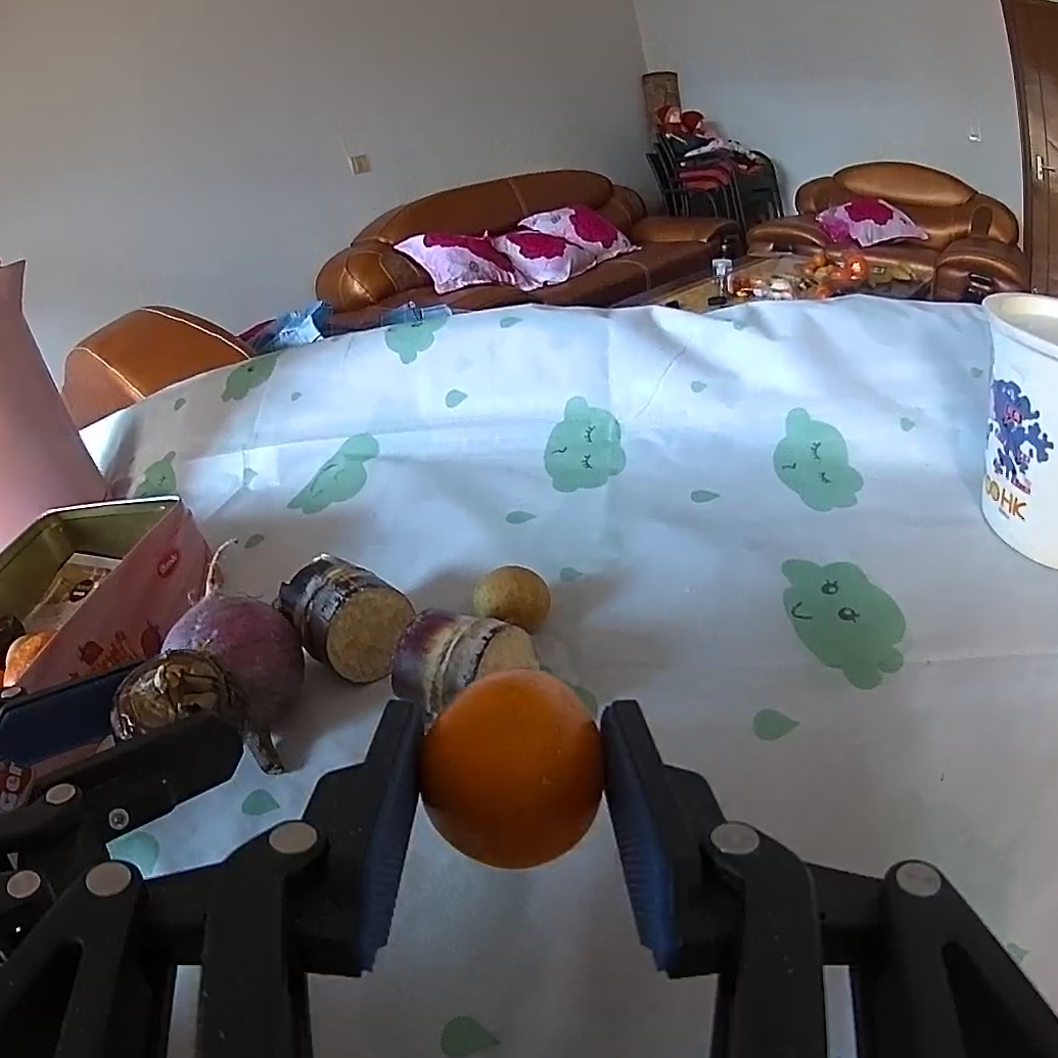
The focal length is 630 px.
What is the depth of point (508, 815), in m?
0.102
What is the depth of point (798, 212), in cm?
298.7
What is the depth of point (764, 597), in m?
0.214
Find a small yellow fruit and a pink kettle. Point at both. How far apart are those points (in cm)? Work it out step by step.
Small yellow fruit: pixel (513, 593), depth ~ 21.9 cm
Pink kettle: pixel (8, 431), depth ~ 32.3 cm
Difference across the image ~ 35.8 cm
Depth difference = 32.3 - 21.9 = 10.4 cm
Distance = sqrt(difference across the image**2 + depth difference**2) = sqrt(35.8**2 + 10.4**2) = 37.3 cm
